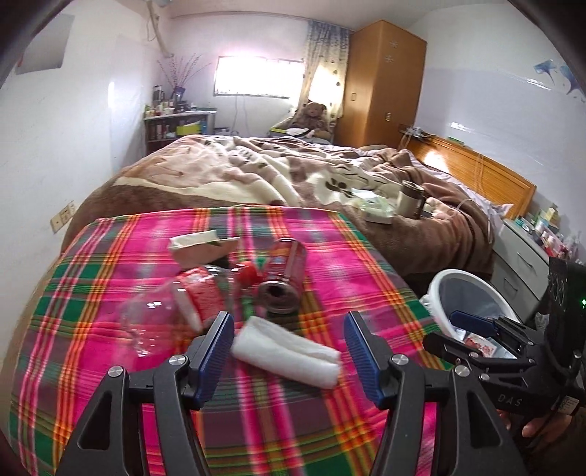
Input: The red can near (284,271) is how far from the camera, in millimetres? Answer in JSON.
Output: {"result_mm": 236}
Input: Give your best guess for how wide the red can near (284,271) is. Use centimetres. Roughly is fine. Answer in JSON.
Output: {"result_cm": 5}
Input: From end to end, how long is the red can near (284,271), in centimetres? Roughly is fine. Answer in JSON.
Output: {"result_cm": 9}
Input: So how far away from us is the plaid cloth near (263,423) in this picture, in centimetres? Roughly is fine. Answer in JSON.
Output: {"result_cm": 15}
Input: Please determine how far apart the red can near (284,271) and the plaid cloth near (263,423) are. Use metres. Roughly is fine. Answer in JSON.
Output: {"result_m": 0.15}
